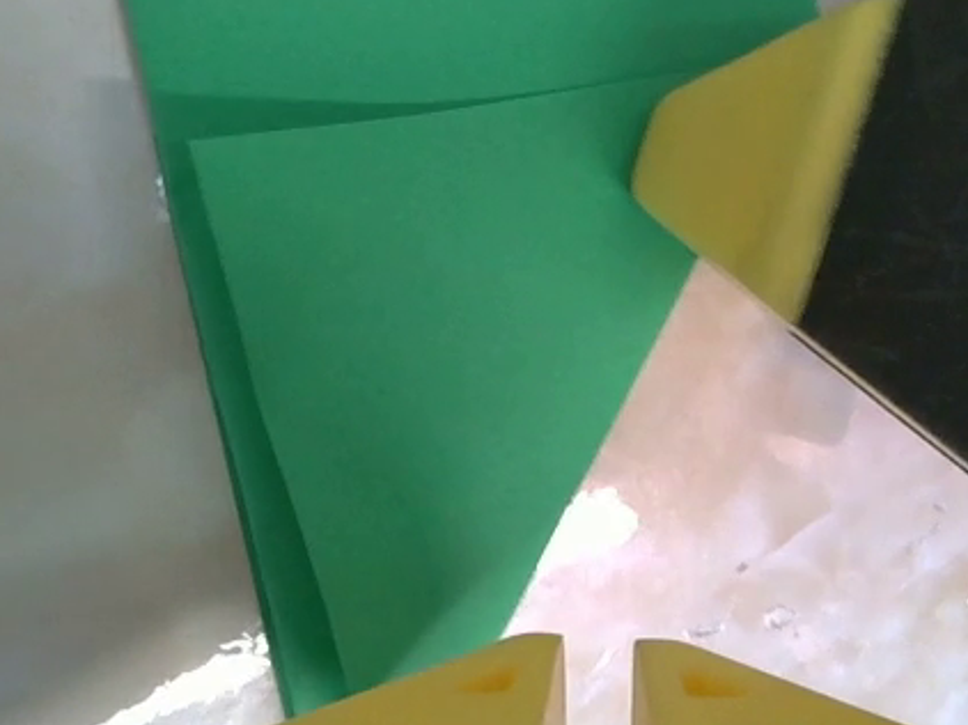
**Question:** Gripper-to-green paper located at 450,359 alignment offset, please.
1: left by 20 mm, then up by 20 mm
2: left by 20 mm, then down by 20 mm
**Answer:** 1

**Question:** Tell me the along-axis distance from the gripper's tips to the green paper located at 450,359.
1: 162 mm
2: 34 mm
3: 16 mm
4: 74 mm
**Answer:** 2

